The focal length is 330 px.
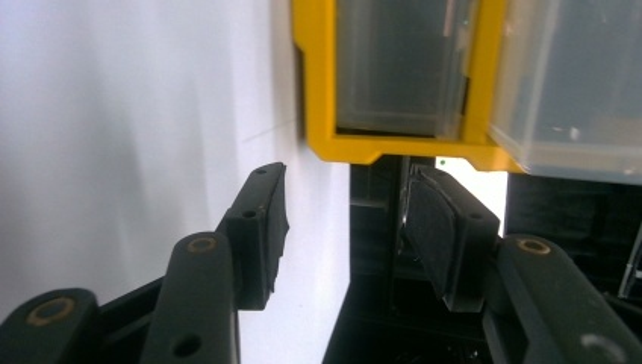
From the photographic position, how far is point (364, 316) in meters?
1.222

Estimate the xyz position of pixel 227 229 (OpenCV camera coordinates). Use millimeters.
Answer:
(-21, 11, 75)

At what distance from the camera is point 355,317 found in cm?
122.9

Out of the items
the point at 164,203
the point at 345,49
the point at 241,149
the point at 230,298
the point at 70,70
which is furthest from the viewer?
the point at 345,49

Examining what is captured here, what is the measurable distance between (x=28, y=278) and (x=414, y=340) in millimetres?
1306

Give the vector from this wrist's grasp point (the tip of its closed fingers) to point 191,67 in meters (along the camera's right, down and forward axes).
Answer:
(-0.055, -0.048, 0.006)

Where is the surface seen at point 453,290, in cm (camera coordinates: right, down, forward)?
(3.2, 2.6, 7.8)

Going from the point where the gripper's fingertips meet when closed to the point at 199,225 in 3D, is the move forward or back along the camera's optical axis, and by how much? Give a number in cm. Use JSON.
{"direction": "forward", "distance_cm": 1.9}

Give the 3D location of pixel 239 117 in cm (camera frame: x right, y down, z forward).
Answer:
(-3.8, -3.0, 15.5)

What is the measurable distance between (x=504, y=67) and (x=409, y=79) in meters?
0.052

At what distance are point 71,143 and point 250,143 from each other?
0.303 feet

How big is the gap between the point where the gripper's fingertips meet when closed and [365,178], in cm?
172.2

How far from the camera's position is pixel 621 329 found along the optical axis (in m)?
0.049

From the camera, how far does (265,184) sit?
0.092 metres

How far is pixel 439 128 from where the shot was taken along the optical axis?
0.199 metres

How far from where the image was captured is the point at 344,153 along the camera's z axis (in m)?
0.218

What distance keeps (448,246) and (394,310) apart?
1.245 meters

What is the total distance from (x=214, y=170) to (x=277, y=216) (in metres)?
0.058

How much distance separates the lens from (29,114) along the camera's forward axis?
6.9 centimetres

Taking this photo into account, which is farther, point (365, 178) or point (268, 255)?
point (365, 178)

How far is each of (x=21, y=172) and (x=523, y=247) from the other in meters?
0.107

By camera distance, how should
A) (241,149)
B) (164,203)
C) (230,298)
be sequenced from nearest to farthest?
(230,298)
(164,203)
(241,149)

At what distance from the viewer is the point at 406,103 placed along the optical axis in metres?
0.210

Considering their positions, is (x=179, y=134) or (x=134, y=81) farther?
(x=179, y=134)

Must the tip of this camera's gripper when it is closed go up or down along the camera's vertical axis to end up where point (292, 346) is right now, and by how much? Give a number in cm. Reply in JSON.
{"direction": "down", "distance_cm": 12.5}

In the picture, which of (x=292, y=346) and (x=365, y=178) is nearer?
(x=292, y=346)

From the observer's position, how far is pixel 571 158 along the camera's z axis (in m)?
0.168
